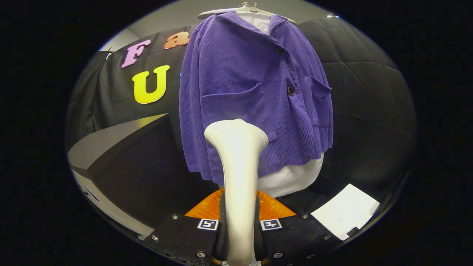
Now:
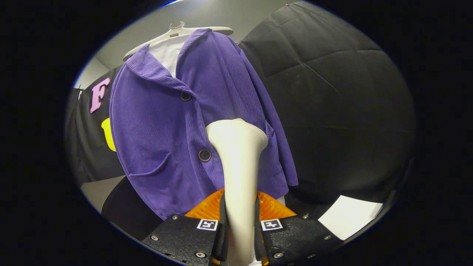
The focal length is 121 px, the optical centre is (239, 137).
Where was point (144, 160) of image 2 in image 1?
[230, 84]
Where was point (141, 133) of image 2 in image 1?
[235, 63]
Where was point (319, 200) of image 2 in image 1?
[328, 185]
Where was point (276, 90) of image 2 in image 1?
hidden
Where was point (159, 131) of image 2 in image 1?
[254, 66]
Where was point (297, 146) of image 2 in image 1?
hidden
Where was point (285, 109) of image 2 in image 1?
hidden
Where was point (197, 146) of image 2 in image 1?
[287, 82]
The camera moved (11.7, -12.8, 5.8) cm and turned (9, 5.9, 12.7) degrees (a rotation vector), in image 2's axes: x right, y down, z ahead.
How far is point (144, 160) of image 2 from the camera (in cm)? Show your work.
In image 1: (230, 84)
Lens distortion: too large to triangulate
Estimated depth: about 17.6 cm
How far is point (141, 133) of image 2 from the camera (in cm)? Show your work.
In image 1: (235, 63)
Lens distortion: too large to triangulate
Estimated depth: about 17.2 cm
